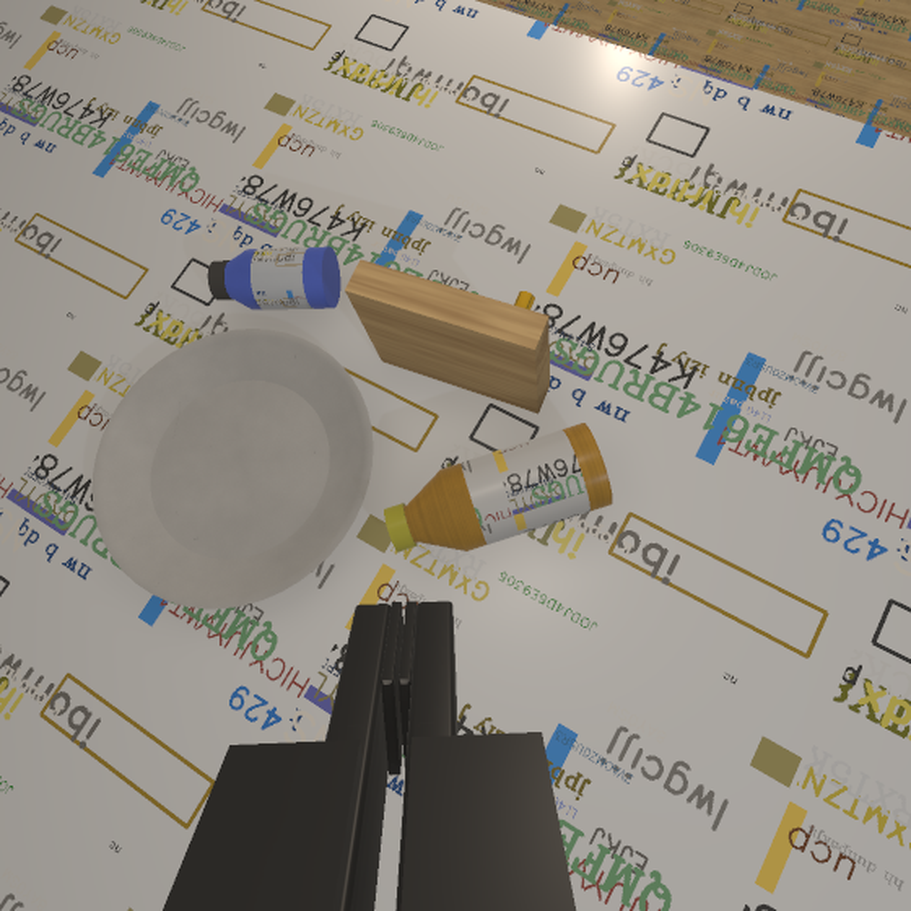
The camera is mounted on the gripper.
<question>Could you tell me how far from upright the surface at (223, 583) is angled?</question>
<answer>65°.</answer>
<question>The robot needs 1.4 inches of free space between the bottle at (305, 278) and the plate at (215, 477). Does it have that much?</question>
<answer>No.</answer>
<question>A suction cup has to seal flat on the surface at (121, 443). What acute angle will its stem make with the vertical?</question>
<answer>26°.</answer>
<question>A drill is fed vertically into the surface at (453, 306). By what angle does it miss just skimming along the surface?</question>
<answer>90°.</answer>
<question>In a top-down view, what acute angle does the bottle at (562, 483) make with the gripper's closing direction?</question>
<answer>14°.</answer>
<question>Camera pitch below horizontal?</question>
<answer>70°.</answer>
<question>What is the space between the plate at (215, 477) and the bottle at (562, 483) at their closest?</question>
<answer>0.9 inches.</answer>
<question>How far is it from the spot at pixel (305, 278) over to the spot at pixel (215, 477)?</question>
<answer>6.3 inches.</answer>
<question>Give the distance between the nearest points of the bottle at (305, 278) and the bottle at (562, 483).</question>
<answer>6.4 inches.</answer>
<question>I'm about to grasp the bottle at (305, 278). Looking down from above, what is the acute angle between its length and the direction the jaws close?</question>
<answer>5°.</answer>
